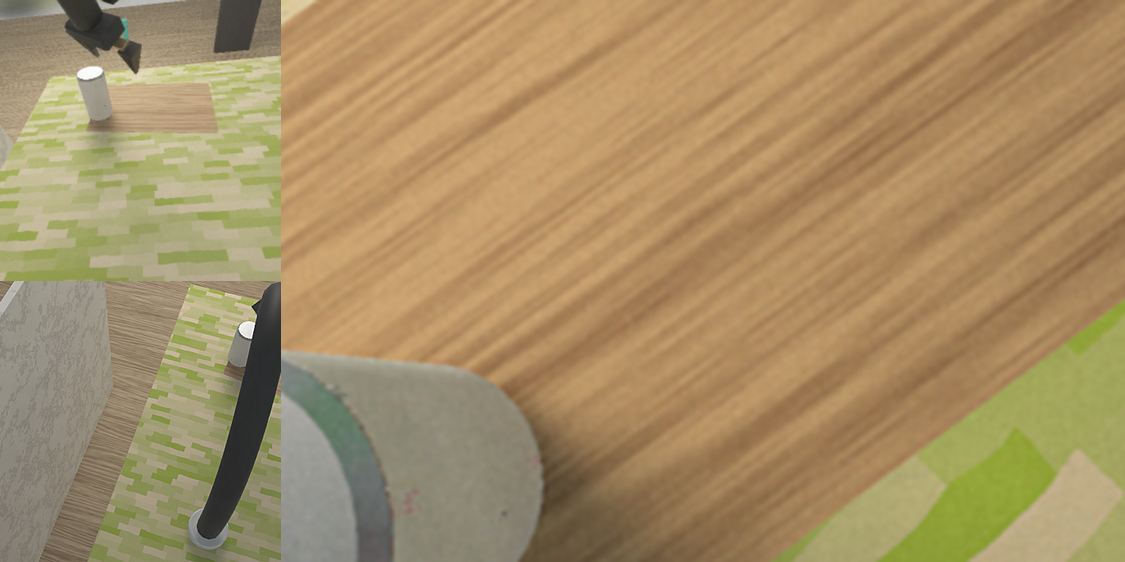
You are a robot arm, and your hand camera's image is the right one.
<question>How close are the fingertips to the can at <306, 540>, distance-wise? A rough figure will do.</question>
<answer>7 cm</answer>
